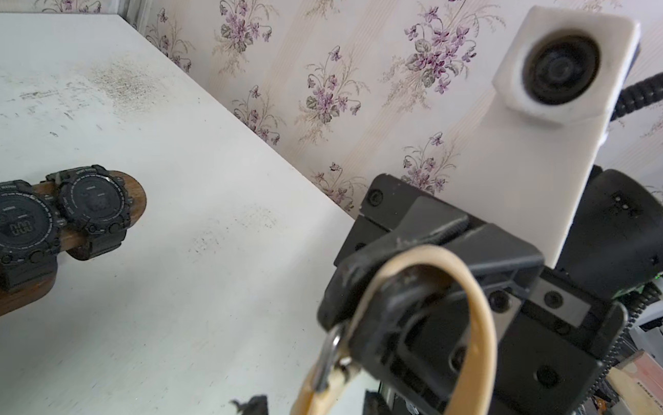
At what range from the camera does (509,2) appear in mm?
531

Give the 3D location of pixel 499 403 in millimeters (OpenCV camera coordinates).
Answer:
(57, 62, 118)

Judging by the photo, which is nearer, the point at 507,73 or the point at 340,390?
the point at 340,390

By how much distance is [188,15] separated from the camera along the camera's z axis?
2.239ft

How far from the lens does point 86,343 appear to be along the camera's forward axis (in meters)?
0.283

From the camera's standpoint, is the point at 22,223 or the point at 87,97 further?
the point at 87,97

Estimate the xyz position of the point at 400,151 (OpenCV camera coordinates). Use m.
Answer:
(0.131, -0.100, 0.666)

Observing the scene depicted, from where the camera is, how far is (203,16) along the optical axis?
2.215 feet

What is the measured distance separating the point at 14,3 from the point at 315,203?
55.0 centimetres

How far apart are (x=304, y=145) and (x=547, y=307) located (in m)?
0.626

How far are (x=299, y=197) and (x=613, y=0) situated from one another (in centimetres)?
51.9

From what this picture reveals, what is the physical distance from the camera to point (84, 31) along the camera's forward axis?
0.554 meters

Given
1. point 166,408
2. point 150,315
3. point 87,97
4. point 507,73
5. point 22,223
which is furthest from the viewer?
point 87,97

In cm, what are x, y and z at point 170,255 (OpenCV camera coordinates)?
(-18.3, 5.1, 38.3)

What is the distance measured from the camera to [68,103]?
43.7 centimetres

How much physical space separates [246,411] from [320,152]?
2.135 ft

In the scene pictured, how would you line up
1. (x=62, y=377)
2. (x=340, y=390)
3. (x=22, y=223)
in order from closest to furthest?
(x=340, y=390)
(x=22, y=223)
(x=62, y=377)

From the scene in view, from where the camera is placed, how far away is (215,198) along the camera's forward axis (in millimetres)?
482

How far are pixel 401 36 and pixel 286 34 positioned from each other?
8.29 inches

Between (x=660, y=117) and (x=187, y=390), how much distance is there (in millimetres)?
707

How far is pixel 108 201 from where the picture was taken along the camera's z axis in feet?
0.894

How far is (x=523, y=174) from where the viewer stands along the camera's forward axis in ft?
0.451
